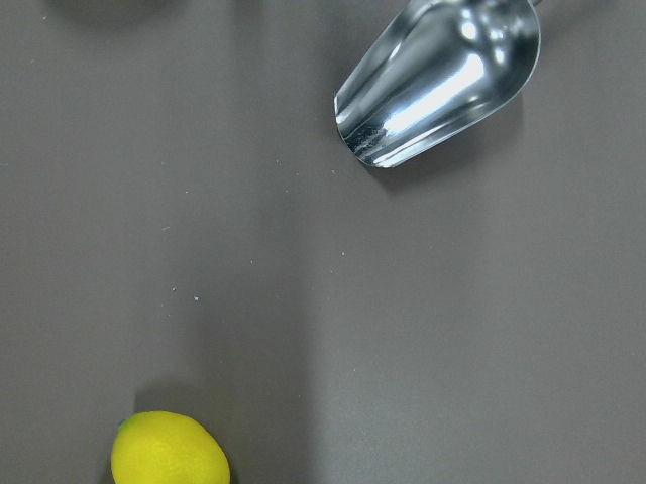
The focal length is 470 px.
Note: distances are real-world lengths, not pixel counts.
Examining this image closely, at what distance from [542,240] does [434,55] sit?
154 millimetres

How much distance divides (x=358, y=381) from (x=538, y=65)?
0.271 m

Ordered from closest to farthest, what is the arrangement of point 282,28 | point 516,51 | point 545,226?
point 516,51, point 545,226, point 282,28

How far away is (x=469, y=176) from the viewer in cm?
34.7

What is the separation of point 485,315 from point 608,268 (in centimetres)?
9.4

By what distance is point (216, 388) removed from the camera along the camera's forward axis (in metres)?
0.358

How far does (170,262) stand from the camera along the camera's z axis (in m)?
0.365

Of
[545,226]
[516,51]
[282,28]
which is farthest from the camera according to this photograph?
[282,28]

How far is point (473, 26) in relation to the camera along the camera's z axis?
1.056ft

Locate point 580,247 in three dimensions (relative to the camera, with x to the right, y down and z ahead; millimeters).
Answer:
(186, 5, 339)

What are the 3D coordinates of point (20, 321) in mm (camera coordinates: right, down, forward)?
(-244, 65, 374)

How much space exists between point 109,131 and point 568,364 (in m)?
0.392

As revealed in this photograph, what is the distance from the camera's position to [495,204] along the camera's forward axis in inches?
13.57

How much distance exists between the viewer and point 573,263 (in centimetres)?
33.9

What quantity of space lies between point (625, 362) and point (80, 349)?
41.0 cm

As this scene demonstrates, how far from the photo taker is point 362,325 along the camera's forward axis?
350 mm

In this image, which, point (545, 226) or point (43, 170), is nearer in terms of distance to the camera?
point (545, 226)

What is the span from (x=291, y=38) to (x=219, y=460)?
31.7 cm

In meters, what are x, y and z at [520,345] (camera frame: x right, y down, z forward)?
(0.143, 0.077, 0.340)

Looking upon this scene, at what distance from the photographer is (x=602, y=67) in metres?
0.341

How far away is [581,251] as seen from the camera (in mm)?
338

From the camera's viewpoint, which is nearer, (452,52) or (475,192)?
(452,52)

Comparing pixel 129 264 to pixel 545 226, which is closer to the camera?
pixel 545 226
